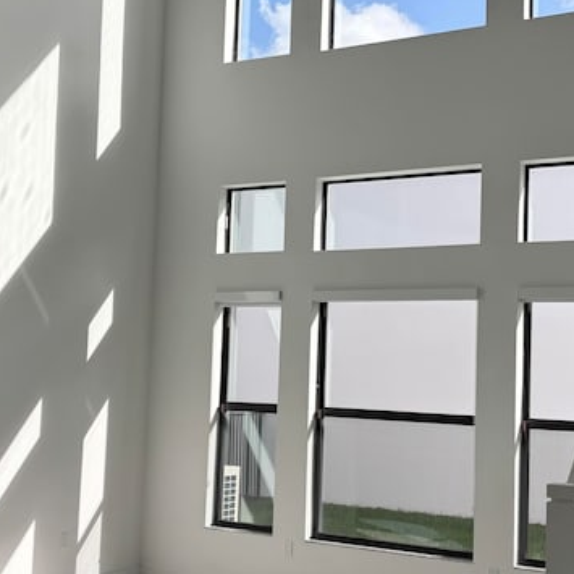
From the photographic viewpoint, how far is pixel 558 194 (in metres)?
6.65

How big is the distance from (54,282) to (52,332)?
0.34 m

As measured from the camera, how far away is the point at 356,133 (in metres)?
7.27

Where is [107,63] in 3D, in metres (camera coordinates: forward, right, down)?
(7.64, -1.31, -1.63)

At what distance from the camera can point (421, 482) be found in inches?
274

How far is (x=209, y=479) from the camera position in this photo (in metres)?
7.69

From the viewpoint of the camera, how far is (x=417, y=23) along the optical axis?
7.27 m

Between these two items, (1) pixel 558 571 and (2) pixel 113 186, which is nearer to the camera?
(1) pixel 558 571

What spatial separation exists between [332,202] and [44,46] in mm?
2253

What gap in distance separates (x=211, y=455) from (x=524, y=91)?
3.37 meters

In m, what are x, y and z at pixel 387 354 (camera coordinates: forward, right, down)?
(7.14, 0.68, 0.46)

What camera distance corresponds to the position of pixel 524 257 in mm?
6597

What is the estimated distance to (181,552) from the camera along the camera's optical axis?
25.4 feet

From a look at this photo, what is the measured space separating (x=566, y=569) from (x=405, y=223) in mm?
4017

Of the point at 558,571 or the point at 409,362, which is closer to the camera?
the point at 558,571

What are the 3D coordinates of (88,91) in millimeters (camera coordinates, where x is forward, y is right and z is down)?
(7448, -1420, -1396)

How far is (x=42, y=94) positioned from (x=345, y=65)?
210 centimetres

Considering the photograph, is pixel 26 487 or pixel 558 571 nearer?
pixel 558 571

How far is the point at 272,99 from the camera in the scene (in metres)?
7.66

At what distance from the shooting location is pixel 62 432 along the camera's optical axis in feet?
23.5

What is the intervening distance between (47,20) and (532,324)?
3.79m
